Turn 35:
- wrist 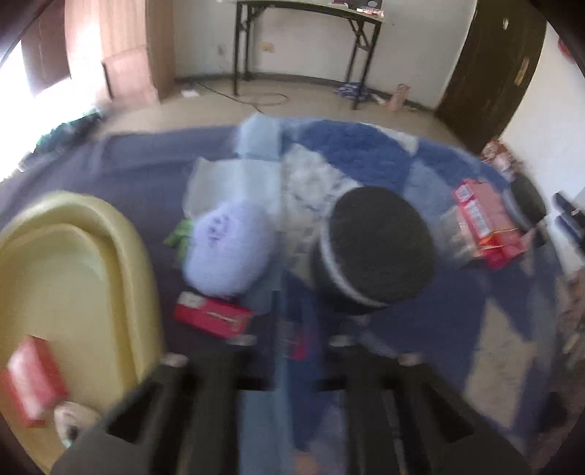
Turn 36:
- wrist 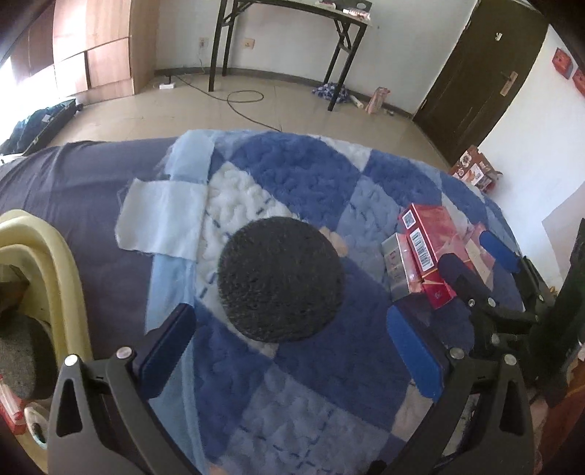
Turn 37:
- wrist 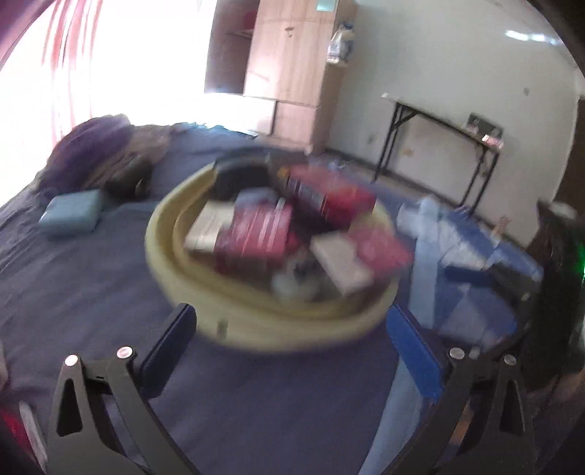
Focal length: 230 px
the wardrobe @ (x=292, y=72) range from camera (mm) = 1322
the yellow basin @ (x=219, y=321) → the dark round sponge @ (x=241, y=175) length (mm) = 151
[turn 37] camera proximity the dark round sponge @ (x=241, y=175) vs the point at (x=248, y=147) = dark round sponge @ (x=241, y=175)
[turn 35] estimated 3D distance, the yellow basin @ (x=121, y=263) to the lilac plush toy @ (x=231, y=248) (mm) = 63
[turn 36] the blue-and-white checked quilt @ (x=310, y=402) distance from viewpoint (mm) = 116
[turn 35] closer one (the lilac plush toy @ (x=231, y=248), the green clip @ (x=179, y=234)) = lilac plush toy
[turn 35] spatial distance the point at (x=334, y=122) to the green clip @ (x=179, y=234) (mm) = 181
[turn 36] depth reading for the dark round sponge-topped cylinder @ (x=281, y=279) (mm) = 102
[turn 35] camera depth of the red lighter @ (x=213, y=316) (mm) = 108
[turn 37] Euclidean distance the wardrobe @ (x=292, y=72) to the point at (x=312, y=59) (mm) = 185
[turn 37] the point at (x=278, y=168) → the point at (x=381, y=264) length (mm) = 145
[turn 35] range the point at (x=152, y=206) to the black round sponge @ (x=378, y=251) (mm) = 154
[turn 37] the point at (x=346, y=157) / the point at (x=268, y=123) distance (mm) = 735
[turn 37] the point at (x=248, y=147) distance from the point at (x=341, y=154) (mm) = 1657
